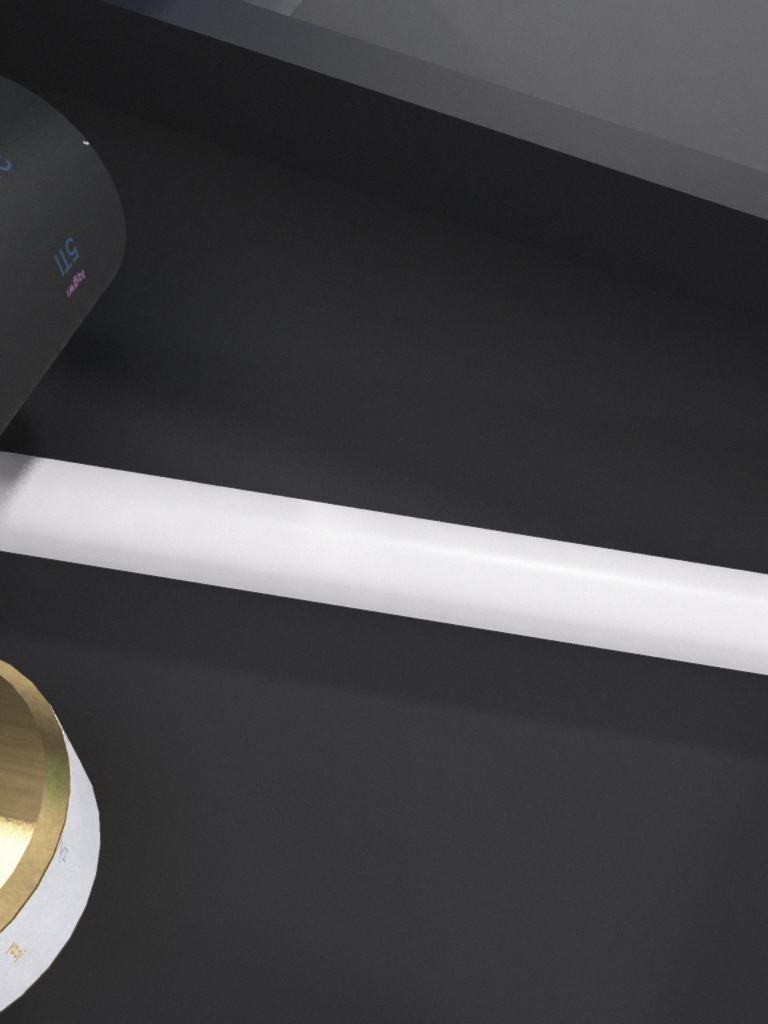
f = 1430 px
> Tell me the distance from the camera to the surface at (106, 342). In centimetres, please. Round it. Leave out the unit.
38
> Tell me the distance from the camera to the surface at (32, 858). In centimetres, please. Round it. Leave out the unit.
29
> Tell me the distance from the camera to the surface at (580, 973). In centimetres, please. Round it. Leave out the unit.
36
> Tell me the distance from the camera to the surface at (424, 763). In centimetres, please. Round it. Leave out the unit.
37
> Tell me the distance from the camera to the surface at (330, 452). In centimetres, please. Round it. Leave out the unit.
38
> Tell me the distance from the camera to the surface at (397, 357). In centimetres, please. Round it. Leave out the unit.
38
